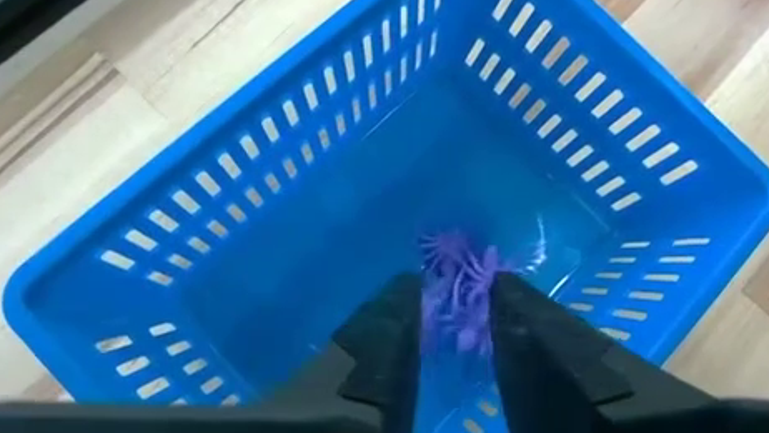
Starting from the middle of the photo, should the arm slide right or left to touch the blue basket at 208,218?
left
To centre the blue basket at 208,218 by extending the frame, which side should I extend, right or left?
left
